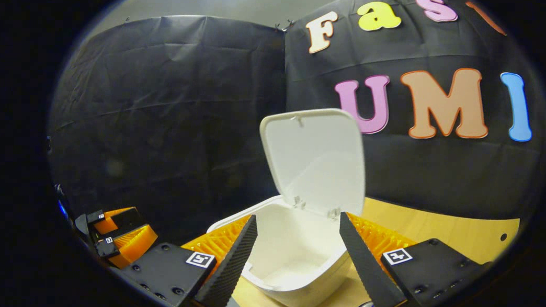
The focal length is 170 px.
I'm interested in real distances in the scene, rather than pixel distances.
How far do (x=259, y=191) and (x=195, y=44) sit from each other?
4.026 ft

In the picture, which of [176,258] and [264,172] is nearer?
[176,258]

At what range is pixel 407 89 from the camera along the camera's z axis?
1.502 feet

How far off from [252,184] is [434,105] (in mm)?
1103

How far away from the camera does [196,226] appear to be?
93.9cm

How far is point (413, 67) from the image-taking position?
1.302 feet

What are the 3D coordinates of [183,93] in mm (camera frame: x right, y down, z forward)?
(-550, -410, 888)

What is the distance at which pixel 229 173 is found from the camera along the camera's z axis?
1048 mm

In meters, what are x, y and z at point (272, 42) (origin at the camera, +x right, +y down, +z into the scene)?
(-0.038, -0.985, 1.095)

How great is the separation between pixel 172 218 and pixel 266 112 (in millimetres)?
1006

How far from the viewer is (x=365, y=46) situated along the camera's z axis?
1.798ft

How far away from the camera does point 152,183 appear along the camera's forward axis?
31.86 inches

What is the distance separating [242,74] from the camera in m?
1.039

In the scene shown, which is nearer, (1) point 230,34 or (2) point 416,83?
(2) point 416,83

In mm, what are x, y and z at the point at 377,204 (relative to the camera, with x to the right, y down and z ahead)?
(433, 242, 600)

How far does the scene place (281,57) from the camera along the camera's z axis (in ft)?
3.748

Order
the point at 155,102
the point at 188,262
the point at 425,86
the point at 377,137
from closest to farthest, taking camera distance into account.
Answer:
the point at 188,262
the point at 425,86
the point at 377,137
the point at 155,102

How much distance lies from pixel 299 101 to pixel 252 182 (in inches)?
26.43

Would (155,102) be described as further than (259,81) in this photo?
No

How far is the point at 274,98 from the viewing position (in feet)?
3.813

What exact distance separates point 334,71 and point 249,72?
0.587 meters

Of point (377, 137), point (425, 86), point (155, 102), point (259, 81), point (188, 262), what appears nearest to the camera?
point (188, 262)

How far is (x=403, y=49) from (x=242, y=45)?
101.9 centimetres
